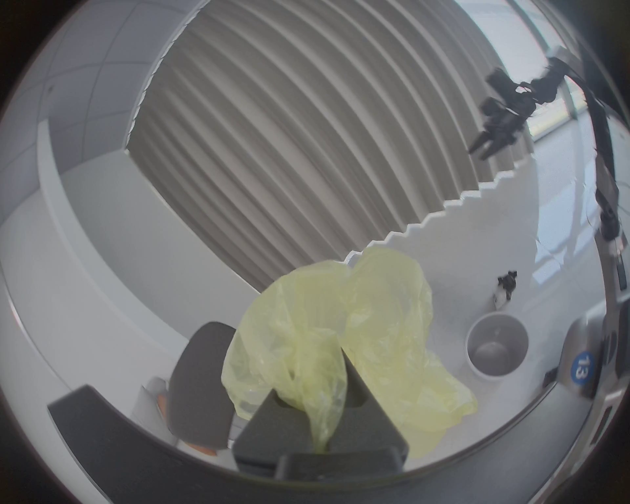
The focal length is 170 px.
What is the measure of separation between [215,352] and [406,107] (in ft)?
5.133

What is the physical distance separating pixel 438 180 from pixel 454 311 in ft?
3.000

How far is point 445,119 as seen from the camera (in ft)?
2.370

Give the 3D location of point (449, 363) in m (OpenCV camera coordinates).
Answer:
(0.593, 0.489, 0.538)

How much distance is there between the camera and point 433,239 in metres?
1.080

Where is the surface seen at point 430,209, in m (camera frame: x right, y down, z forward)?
(0.928, -0.351, 1.179)

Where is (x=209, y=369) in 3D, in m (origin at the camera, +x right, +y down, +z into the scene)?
(-0.304, 0.336, 0.380)

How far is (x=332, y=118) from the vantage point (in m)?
0.820

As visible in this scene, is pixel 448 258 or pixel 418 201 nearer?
pixel 448 258

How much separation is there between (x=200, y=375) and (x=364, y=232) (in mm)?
1387

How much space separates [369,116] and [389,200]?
2.020ft

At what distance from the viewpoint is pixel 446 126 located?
0.737 m

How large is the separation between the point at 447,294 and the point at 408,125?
105.4cm

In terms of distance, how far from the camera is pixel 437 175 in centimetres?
99.4

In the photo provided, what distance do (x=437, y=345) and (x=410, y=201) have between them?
989 millimetres

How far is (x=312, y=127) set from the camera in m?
0.894

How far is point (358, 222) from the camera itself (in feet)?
4.512

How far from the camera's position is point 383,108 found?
0.785 meters

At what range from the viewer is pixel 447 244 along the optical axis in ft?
3.282
